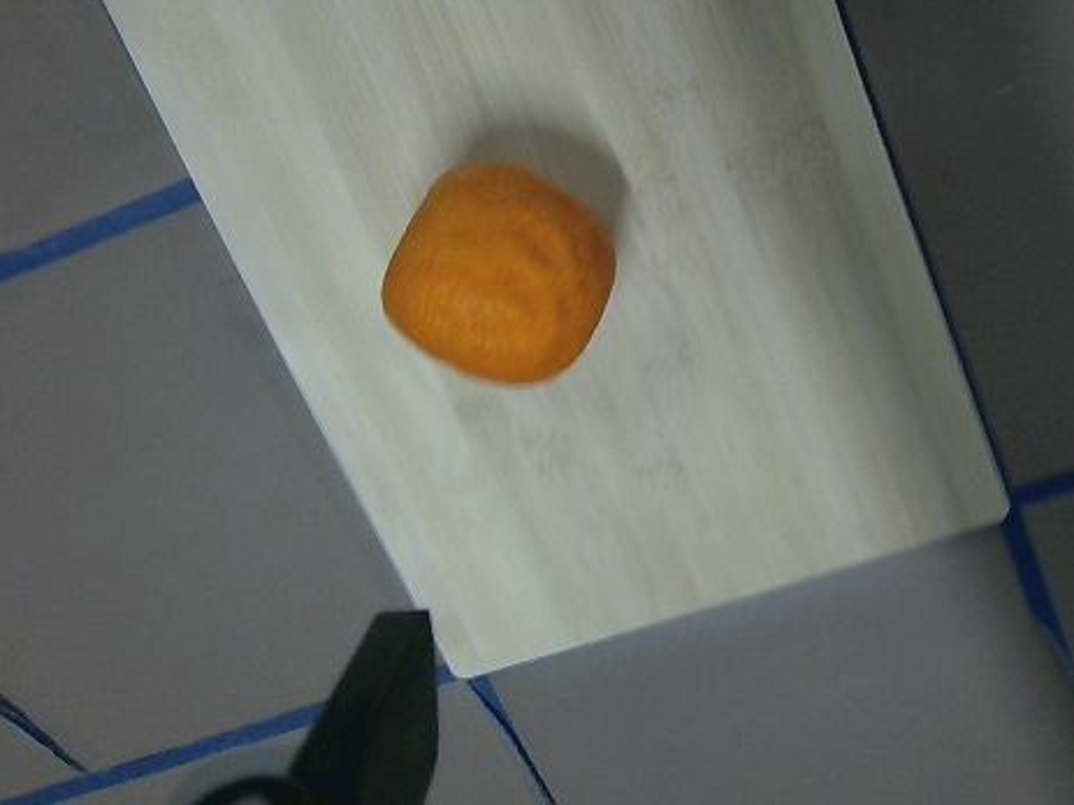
The orange is roughly 2.5 inches across.
